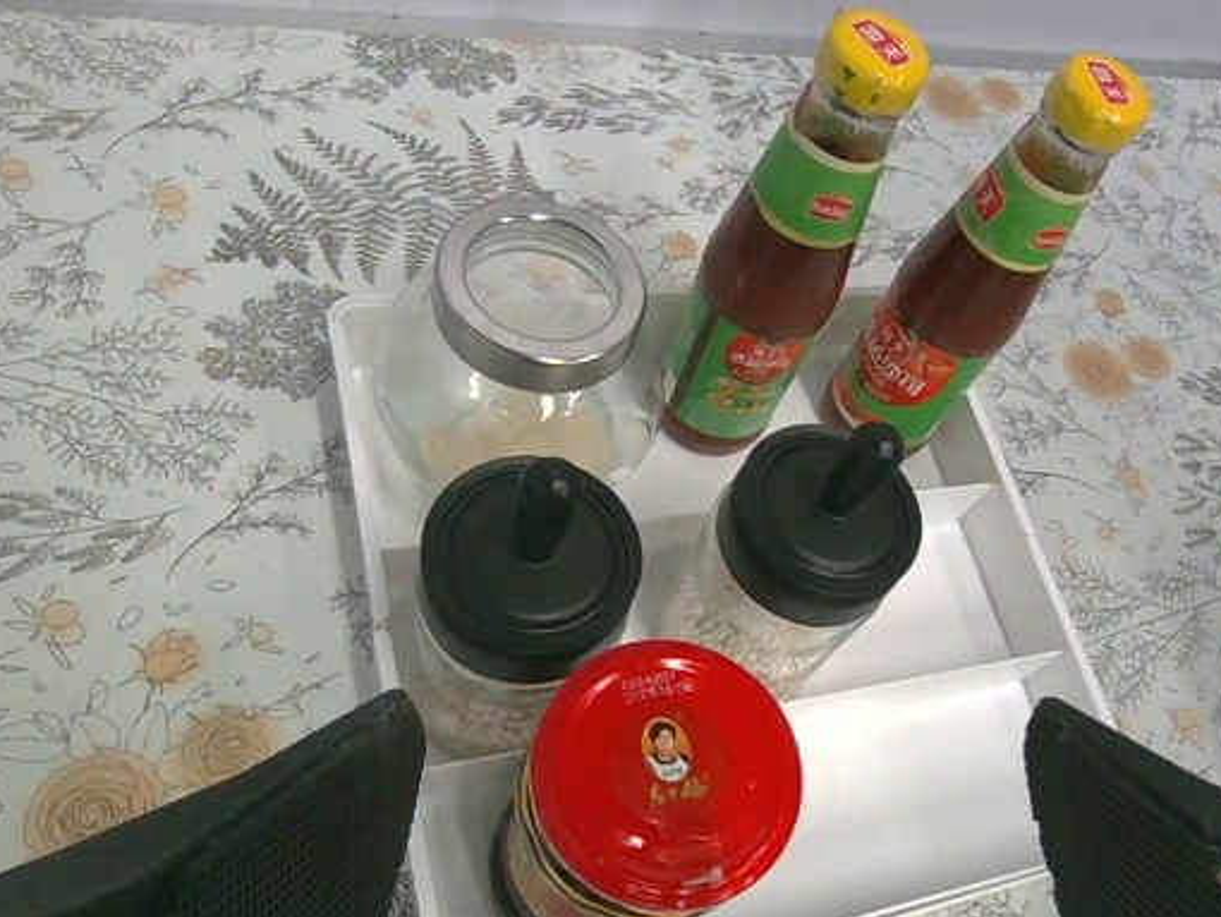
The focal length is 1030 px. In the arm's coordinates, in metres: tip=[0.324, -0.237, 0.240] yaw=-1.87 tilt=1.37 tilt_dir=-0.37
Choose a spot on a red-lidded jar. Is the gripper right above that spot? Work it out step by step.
Red-lidded jar: at (650, 820)
Going straight down, the gripper lands at: (602, 860)
Offset right in the image ≈ 0.010 m
Offset up in the image ≈ 0.009 m
Image right, in the arm's axes = (cos(yaw), sin(yaw)) = (cos(-1.87), sin(-1.87)) = (-0.295, -0.956)
Image up, in the arm's axes = (-sin(yaw), cos(yaw)) = (0.956, -0.295)
Move = offset right × image right + offset up × image up = 0.010 × (-0.295, -0.956) + 0.009 × (0.956, -0.295) = (0.006, -0.012) m
Goal = tip + move = (0.324, -0.237) + (0.006, -0.012) = (0.330, -0.249) m
Distance to move = √(0.006² + (-0.012)²) = 0.013 m
Lined up (within 0.02 m)? 0.013 < 0.02, so yes
